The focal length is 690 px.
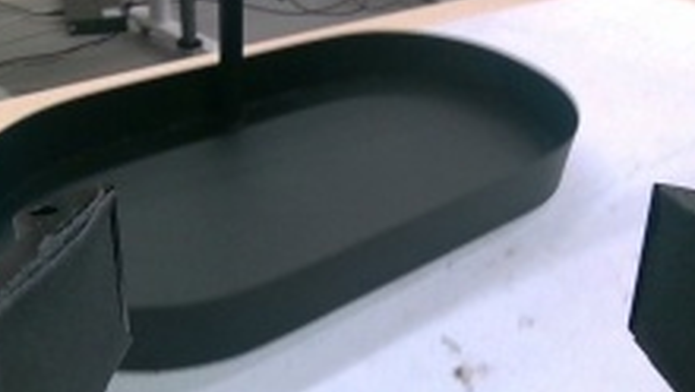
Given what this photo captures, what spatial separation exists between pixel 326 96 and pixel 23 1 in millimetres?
2148

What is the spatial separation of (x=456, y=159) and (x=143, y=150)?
0.16m

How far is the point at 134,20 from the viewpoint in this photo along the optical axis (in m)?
2.01

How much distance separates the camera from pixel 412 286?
27.0cm

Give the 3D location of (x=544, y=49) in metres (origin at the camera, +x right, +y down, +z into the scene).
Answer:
(0.144, -0.107, 0.511)

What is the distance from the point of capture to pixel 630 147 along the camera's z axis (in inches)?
15.30

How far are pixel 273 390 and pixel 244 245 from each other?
76 millimetres

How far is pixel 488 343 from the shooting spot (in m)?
0.25

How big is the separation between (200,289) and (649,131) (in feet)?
0.95

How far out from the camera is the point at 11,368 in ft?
0.22

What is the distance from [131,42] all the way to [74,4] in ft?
0.92

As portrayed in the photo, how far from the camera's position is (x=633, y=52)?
52.4 cm

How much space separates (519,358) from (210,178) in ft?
0.53

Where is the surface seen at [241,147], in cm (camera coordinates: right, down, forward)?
(-5.3, -2.4, 34.3)

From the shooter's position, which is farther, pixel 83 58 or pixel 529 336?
pixel 83 58

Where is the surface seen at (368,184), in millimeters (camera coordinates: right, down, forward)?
(9, -5, 325)

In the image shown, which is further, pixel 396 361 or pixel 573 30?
pixel 573 30

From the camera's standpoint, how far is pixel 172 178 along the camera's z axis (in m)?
0.31

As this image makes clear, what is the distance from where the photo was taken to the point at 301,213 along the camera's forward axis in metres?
0.30

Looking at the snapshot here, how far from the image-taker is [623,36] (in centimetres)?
54.9

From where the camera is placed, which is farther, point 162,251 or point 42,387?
point 162,251

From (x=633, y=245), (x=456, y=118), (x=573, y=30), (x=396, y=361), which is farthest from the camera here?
(x=573, y=30)

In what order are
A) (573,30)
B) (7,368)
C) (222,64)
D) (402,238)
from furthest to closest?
(573,30)
(222,64)
(402,238)
(7,368)
